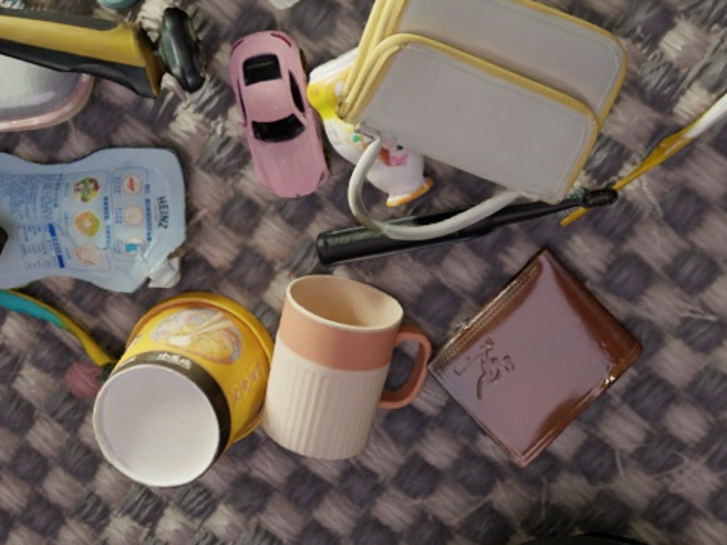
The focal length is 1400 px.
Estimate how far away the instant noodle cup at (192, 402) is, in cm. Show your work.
Edges: (182, 293), (181, 486)
True size ≈ 14.0 cm
Size in the image = √((182 - 181)² + (486 - 293)²) = 193 px
Depth = focal length × true size / size in the image = 1400 × 14.0 / 193 = 101.6 cm
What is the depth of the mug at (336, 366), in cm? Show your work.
Edges: (365, 283), (327, 461)
True size ≈ 13.0 cm
Size in the image = √((365 - 327)² + (461 - 283)²) = 182 px
Depth = focal length × true size / size in the image = 1400 × 13.0 / 182 = 100.0 cm
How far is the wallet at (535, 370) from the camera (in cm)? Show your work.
Edges: (472, 419), (596, 297)
True size ≈ 12.1 cm
Size in the image = √((596 - 472)² + (419 - 297)²) = 174 px
Depth = focal length × true size / size in the image = 1400 × 12.1 / 174 = 97.4 cm
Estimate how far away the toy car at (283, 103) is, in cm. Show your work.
Edges: (256, 32), (300, 197)
True size ≈ 12.0 cm
Size in the image = √((300 - 256)² + (197 - 32)²) = 171 px
Depth = focal length × true size / size in the image = 1400 × 12.0 / 171 = 98.2 cm
